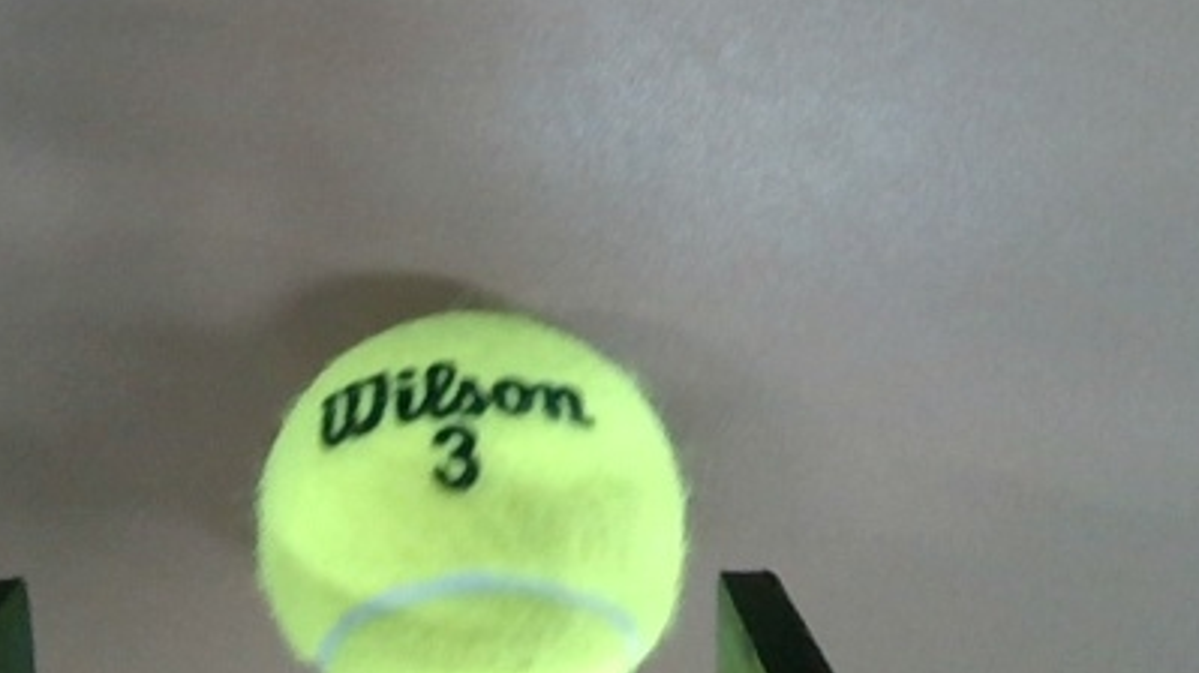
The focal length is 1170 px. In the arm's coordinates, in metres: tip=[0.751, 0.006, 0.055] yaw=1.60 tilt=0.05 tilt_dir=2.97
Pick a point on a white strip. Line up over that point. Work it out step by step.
White strip: at (482, 581)
Going straight down, the gripper lands at: (375, 596)
Gap right in the picture ~ 0.015 m
Gap up in the picture ~ 0.005 m
Picture right, in the arm's axes = (cos(yaw), sin(yaw)) = (cos(1.60), sin(1.60)) = (-0.029, 1.000)
Picture up, in the arm's axes = (-sin(yaw), cos(yaw)) = (-1.000, -0.029)
Move = gap right * picture right + gap up * picture up = 0.015 * (-0.029, 1.000) + 0.005 * (-1.000, -0.029) = (-0.005, 0.015) m
Target = tip + move = (0.751, 0.006) + (-0.005, 0.015) = (0.746, 0.021) m
Length of the move = sqrt((-0.005)**2 + 0.015**2) = 0.016 m
Lined up before the move (within 0.02 m)? 0.016 < 0.02, so yes
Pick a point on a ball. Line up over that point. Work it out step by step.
Ball: at (476, 485)
Going straight down, the gripper lands at: (375, 596)
Gap right in the picture ~ 0.014 m
Gap up in the picture ~ 0.017 m
Picture right, in the arm's axes = (cos(yaw), sin(yaw)) = (cos(1.60), sin(1.60)) = (-0.029, 1.000)
Picture up, in the arm's axes = (-sin(yaw), cos(yaw)) = (-1.000, -0.029)
Move = gap right * picture right + gap up * picture up = 0.014 * (-0.029, 1.000) + 0.017 * (-1.000, -0.029) = (-0.017, 0.014) m
Target = tip + move = (0.751, 0.006) + (-0.017, 0.014) = (0.734, 0.020) m
Length of the move = sqrt((-0.017)**2 + 0.014**2) = 0.022 m
Lined up before the move (within 0.02 m)? 0.022 >= 0.02, so no
